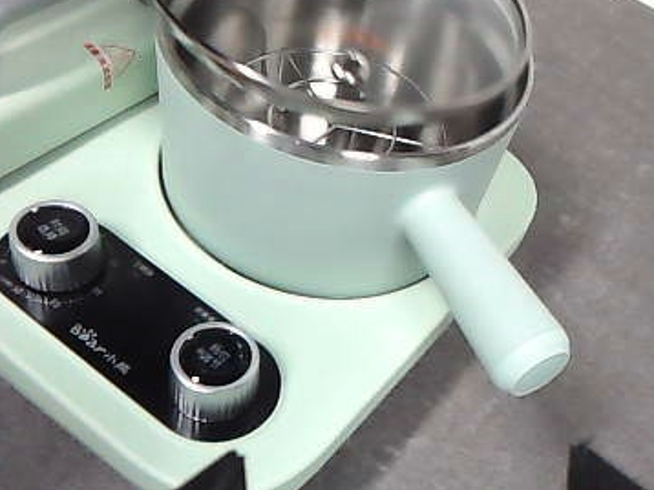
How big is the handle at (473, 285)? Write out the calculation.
Actual size: about 8.7 cm
Edge pixels: (407, 203), (549, 380)
Size in pixels = sqrt((549 - 407)^2 + (380 - 203)^2) = 227 px
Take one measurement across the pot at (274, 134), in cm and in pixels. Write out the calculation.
Actual size: about 15.5 cm
Edge pixels: (160, 165), (518, 120)
Size in pixels = sqrt((518 - 160)^2 + (165 - 120)^2) = 361 px
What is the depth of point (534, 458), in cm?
40.0
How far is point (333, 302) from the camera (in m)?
0.36
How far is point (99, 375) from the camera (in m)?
0.31
